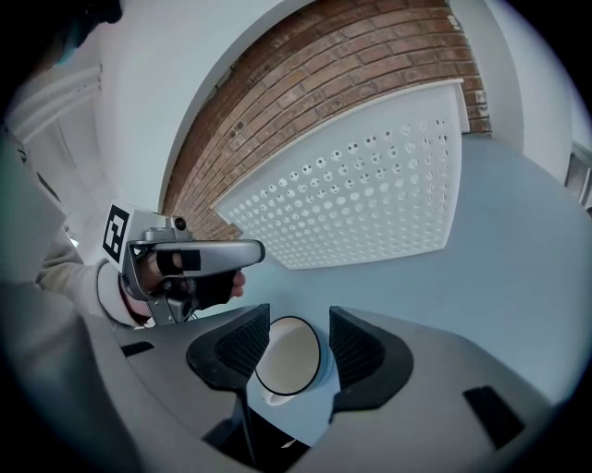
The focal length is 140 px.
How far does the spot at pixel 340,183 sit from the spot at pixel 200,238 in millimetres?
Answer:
2100
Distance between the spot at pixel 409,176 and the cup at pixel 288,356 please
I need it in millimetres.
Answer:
327
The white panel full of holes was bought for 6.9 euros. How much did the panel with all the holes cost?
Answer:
The panel with the holes cost 6.9 euros.
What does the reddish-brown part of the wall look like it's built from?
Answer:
Bricks and mortar
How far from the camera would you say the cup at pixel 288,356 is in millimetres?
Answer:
217
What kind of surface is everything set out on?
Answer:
Things are set out on a smooth, plain light blue surface.
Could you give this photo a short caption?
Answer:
Gripper jaws around a mug
